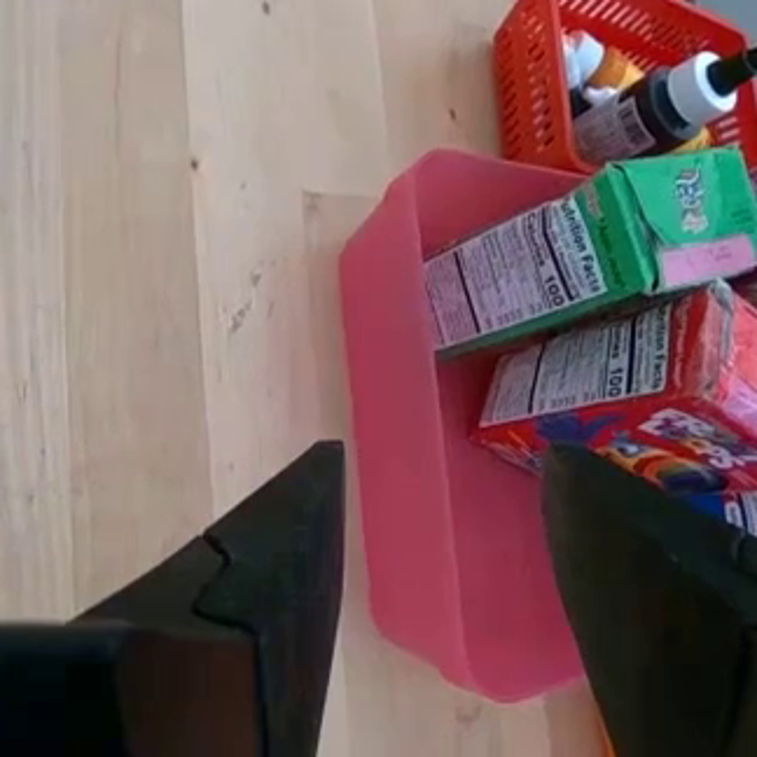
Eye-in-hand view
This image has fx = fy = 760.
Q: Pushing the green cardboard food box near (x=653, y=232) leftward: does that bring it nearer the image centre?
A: yes
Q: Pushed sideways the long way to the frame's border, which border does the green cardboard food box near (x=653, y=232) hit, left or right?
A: left
